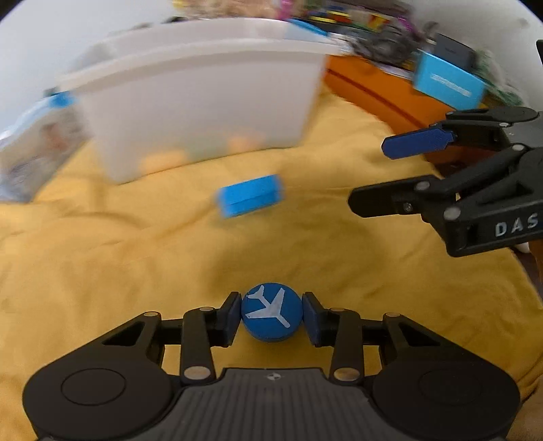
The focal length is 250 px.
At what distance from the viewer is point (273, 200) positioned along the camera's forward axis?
0.209m

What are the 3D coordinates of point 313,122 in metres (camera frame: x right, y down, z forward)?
(0.060, -0.168, 0.331)

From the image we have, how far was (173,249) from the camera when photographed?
18.9 cm

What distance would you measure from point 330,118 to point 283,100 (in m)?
0.131

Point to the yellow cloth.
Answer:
(102,272)

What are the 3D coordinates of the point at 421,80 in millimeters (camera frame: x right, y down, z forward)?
(206, -220, 249)

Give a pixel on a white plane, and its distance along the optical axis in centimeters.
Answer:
(272, 314), 13.4 centimeters

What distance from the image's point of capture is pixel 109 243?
0.602ft

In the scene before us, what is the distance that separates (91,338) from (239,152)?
0.785ft

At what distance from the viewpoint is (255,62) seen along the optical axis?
18.4 cm

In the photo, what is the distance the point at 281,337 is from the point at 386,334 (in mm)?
61

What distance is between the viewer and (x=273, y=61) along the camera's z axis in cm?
18.9

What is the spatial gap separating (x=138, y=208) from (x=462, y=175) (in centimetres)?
24.9

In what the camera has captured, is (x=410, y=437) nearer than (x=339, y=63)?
Yes

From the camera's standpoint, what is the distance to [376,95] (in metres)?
0.351

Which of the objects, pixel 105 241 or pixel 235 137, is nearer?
pixel 105 241

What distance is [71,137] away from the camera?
0.246 meters

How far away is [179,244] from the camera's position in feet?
0.626

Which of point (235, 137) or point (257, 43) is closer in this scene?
point (257, 43)
